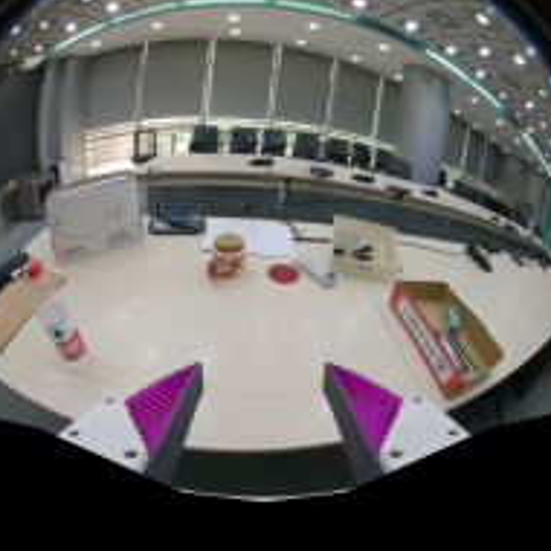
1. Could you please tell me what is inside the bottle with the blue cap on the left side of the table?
The bottle's cap is red, not blue.
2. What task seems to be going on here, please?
A gripper seems to be about to handle objects on the table, perhaps moving the patterned mug onto the round red mat.
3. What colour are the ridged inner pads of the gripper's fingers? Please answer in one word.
Purple
4. Determine the additional camera distance of the spot at pixel (x=413, y=146) over the spot at pixel (x=129, y=334). Answer in centimetres. Return JSON.
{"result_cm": 314}
5. In this image, is the pale table at pixel (x=230, y=311) over 100 centimetres away from the camera? Return JSON.
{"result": false}
